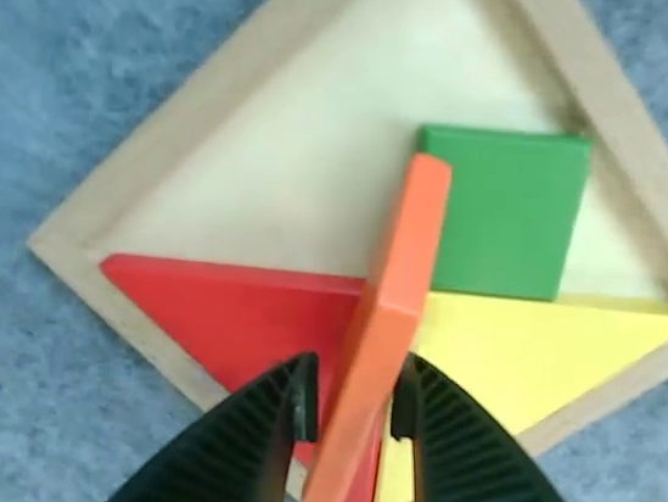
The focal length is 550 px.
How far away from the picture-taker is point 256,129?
11.9 centimetres

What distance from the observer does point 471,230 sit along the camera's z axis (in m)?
0.12

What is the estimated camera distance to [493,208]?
0.378 ft

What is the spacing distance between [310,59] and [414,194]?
0.04 meters

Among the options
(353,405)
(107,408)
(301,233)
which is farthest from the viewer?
(107,408)

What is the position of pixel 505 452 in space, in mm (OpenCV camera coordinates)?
(29, 34, 91)

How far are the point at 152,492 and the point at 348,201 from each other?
0.07 metres

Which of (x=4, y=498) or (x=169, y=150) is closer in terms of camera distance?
(x=169, y=150)

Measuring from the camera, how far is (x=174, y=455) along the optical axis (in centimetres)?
9.0

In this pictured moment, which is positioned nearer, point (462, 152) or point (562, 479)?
point (462, 152)

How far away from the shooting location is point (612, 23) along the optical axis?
0.11 metres

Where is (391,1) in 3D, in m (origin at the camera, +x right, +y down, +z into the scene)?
(0.011, -0.049, 0.110)

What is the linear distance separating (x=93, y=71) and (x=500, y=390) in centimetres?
11.7

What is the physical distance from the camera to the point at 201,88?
11.2 cm

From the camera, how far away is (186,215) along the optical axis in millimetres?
126

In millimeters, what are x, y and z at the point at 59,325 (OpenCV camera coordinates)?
(-69, 19, 142)

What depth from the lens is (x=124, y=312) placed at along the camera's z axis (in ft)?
0.42

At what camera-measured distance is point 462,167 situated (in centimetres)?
11.3

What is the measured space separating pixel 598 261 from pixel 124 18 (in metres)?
0.12

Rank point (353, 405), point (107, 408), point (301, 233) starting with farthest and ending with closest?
point (107, 408), point (301, 233), point (353, 405)

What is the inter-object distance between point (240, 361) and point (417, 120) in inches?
2.70

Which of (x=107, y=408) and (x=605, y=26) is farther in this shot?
(x=107, y=408)

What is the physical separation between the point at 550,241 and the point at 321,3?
0.220 ft
